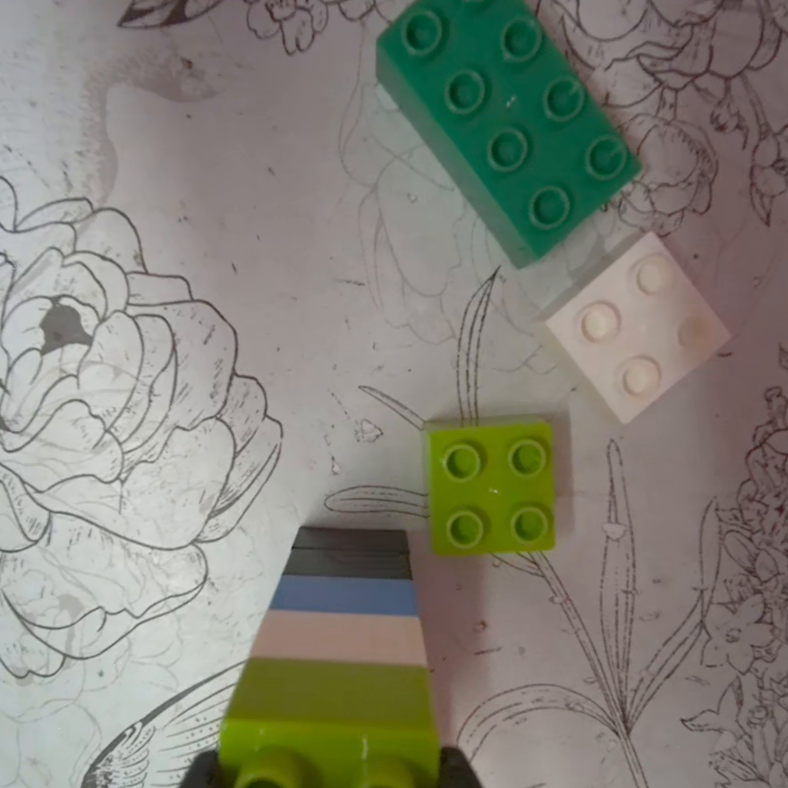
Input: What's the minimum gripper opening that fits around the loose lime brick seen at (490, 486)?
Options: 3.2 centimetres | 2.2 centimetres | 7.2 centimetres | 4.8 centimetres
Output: 3.2 centimetres
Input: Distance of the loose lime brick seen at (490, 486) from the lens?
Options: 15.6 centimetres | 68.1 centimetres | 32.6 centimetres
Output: 15.6 centimetres
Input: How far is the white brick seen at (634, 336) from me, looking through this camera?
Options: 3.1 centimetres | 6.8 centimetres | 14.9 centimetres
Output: 14.9 centimetres
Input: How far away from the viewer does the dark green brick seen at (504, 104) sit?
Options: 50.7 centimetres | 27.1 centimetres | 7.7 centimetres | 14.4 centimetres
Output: 14.4 centimetres
